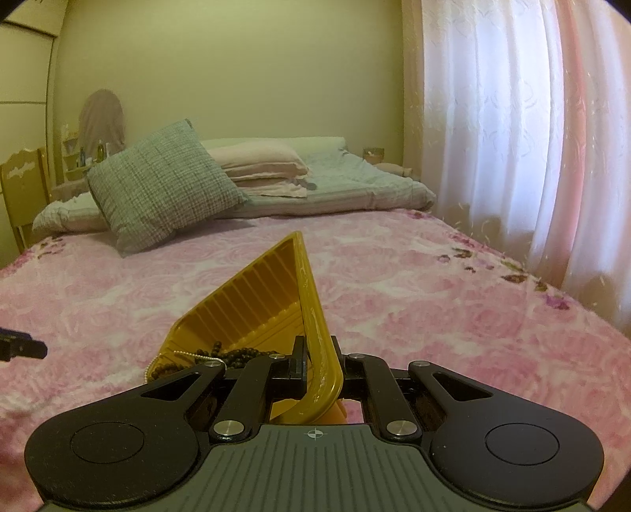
<question>Seen from the camera, which is farther off, the tray @ (252,299) or the spot at (538,193)? Format: JSON</question>
<answer>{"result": "spot at (538,193)"}</answer>
<question>Seen from the camera, which is farther off, the spot at (539,264) or the spot at (200,158)? Format: JSON</question>
<answer>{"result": "spot at (539,264)"}</answer>
<question>Seen from the camera, which is farther off, the spot at (471,415) or the spot at (174,187)? Format: JSON</question>
<answer>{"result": "spot at (174,187)"}</answer>
<question>Seen from the camera, which is farther off, the spot at (182,260) or the spot at (490,378)? Format: JSON</question>
<answer>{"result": "spot at (182,260)"}</answer>
<question>what is distance between the spot at (539,264) and the spot at (490,378)
Use cm. Format: JSON</question>
<answer>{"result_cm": 97.7}</answer>
